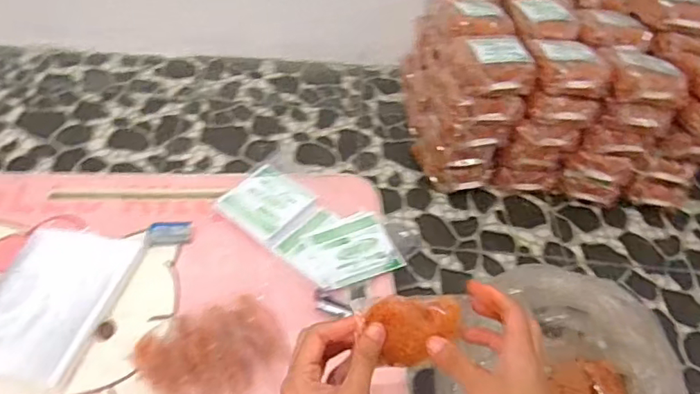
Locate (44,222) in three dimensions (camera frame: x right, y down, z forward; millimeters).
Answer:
(-376, 31, 673)

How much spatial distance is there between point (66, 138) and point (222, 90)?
13.54 inches

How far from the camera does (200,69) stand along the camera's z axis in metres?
1.31

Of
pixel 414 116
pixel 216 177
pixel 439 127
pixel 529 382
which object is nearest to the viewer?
pixel 529 382

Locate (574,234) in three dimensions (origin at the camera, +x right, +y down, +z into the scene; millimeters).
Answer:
(430, 72, 1044)

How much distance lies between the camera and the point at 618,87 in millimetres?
941

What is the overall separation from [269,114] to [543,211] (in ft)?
2.02

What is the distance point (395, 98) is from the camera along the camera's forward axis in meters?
1.31

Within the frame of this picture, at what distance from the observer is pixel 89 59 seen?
1297mm

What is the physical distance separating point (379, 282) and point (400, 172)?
0.51 metres

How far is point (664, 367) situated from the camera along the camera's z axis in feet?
2.35

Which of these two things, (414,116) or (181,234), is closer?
(181,234)

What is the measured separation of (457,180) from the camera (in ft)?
3.52

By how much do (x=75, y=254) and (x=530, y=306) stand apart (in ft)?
1.99

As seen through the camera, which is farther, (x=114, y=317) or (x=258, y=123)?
(x=258, y=123)

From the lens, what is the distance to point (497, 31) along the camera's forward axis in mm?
1007

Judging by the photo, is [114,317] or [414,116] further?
[414,116]

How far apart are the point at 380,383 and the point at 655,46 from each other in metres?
0.86

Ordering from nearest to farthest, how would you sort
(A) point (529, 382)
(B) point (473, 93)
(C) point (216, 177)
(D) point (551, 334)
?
(A) point (529, 382), (C) point (216, 177), (D) point (551, 334), (B) point (473, 93)

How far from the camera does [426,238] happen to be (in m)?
1.03

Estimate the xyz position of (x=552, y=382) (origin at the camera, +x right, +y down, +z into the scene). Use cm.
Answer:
(30.0, 27.5, 80.9)

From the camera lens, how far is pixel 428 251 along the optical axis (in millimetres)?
1003

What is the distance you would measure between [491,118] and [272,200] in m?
0.47
